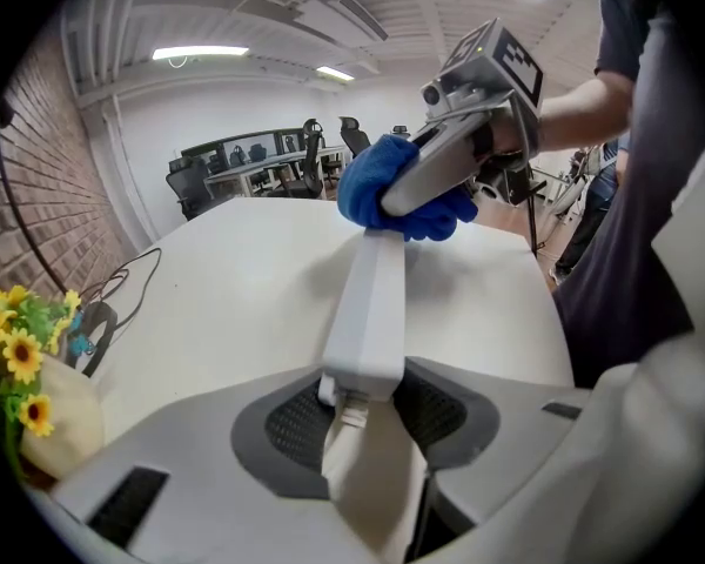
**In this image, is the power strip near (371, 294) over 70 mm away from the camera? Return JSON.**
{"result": true}

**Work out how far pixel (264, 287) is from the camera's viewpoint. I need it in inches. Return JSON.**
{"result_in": 7.2}

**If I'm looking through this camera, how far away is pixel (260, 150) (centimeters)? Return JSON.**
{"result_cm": 303.9}

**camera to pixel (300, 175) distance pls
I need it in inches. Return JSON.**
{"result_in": 83.6}

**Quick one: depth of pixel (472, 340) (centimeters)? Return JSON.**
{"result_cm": 11.8}

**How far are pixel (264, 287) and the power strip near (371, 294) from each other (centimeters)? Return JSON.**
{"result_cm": 13.1}

